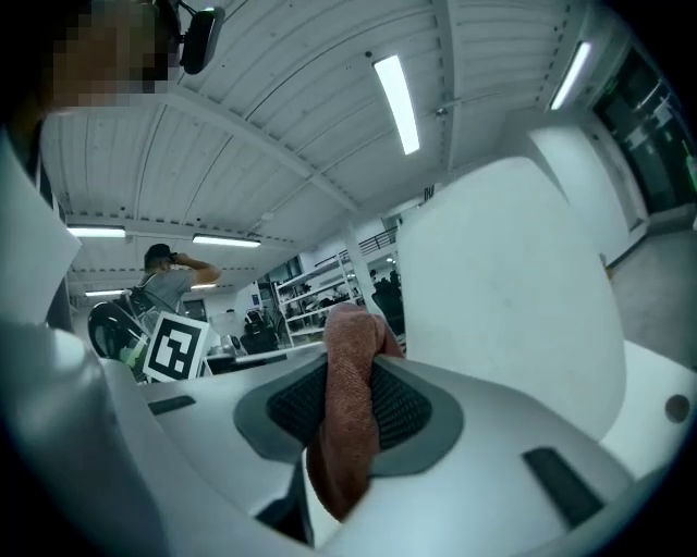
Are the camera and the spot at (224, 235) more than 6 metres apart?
Nope
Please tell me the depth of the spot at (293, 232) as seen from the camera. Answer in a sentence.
The camera is 3.72 metres from the spot at (293, 232).
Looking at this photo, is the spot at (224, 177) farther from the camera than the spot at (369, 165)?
Nope
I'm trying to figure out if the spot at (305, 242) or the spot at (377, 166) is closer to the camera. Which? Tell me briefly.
The spot at (377, 166).
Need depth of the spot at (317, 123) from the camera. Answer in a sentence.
It's 1.41 metres away.
